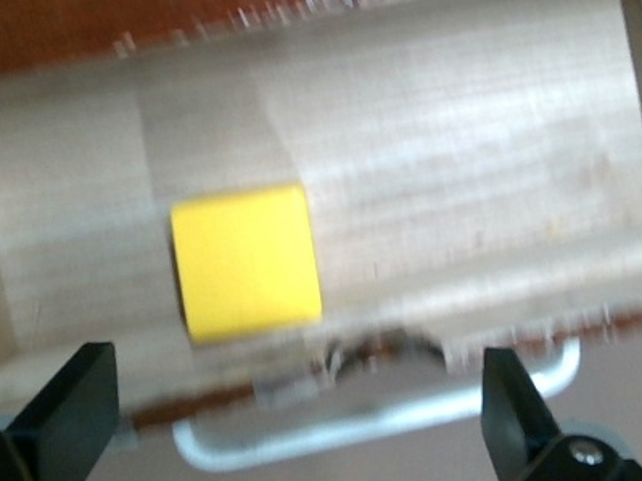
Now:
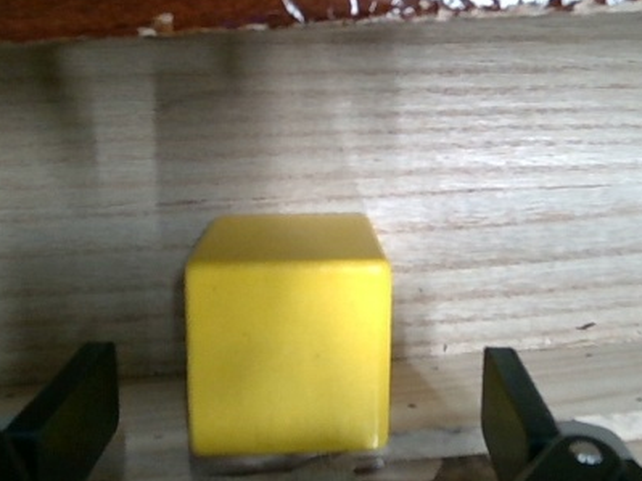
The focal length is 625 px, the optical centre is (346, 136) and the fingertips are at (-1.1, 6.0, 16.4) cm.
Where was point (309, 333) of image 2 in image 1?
[257, 245]
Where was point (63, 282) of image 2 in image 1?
[93, 257]
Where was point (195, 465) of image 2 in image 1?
[194, 352]
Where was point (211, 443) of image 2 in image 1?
[201, 330]
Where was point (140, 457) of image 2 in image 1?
[158, 358]
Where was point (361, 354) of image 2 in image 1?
[293, 254]
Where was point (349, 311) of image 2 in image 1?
[281, 227]
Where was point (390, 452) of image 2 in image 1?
[329, 327]
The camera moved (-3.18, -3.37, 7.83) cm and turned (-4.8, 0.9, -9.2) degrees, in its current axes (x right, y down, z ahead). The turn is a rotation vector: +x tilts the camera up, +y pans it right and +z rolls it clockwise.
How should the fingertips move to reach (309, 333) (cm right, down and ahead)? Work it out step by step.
Match in image 1: (257, 245)
Lens distortion: small
Without the rotation = (257, 245) rotated by (4.8, -0.9, 9.2) degrees = (236, 176)
Parallax in y = 176 - 333 = -157 px
Pixels from centre = 176 - 136 = 40 px
Depth = (focal length * move down - pixels from centre * move ahead) / parallax = (625 * (-3.37) - 40 * 7.83) / (-157) = (-2106.25 - 313.2) / (-157) = -2419.45 / (-157) = 15.4 cm
Right of the camera = (x - centre x) * depth / focal length = (309 - 346) * 15.4 / 625 = -0.9 cm
Down from the camera = (y - centre y) * depth / focal length = (333 - 136) * 15.4 / 625 = 4.9 cm
From the fingertips = (right, down, depth) - fingertips = (-0.9, 4.9, 15.4) - (-1.1, 6.0, 16.4) = (0.2, -1.1, -1.0) cm
Would the fingertips close on that exact spot? maybe
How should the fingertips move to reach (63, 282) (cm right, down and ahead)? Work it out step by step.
Match in image 1: (93, 257)
Lens distortion: small
Without the rotation = (93, 257) rotated by (4.8, -0.9, 9.2) degrees = (72, 162)
Parallax in y = 162 - 282 = -120 px
Pixels from centre = 162 - 136 = 26 px
Depth = (focal length * move down - pixels from centre * move ahead) / parallax = (625 * (-3.37) - 26 * 7.83) / (-120) = (-2106.25 - 203.58) / (-120) = -2309.83 / (-120) = 19.2 cm
Right of the camera = (x - centre x) * depth / focal length = (63 - 346) * 19.2 / 625 = -8.7 cm
Down from the camera = (y - centre y) * depth / focal length = (282 - 136) * 19.2 / 625 = 4.5 cm
From the fingertips = (right, down, depth) - fingertips = (-8.7, 4.5, 19.2) - (-1.1, 6.0, 16.4) = (-7.6, -1.5, 2.8) cm
Would the fingertips close on that exact spot? no
